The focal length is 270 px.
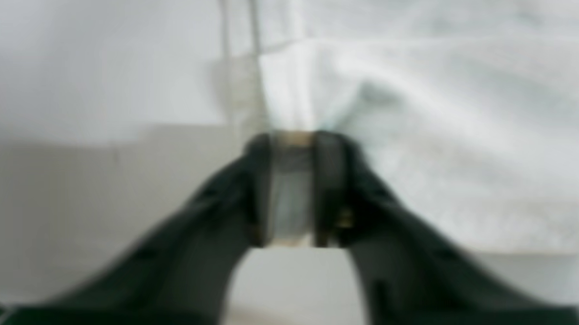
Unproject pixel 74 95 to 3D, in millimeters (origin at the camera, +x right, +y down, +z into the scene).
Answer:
(-100, -31, 126)

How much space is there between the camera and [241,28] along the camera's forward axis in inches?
4.26

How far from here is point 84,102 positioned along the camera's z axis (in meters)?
0.127

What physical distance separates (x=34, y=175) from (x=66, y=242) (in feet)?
0.129

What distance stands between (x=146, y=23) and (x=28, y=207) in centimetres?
12.2

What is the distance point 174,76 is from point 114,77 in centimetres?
2.8

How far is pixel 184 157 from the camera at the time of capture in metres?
0.126

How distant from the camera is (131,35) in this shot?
0.115 meters

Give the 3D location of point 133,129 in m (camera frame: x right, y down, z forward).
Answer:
(-0.073, -0.015, 0.126)

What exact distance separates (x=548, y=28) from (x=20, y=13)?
22.5cm

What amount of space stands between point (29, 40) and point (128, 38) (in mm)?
50

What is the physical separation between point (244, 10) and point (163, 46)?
37mm

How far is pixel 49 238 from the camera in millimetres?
150

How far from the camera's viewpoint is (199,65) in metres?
0.113

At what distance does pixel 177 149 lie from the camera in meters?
0.125

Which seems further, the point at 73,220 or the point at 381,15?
the point at 73,220

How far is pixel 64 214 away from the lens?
0.475 ft

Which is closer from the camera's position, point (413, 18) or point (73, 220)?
point (413, 18)

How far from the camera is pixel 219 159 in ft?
0.404

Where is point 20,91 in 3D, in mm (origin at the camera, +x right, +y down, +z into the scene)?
(-129, -34, 130)
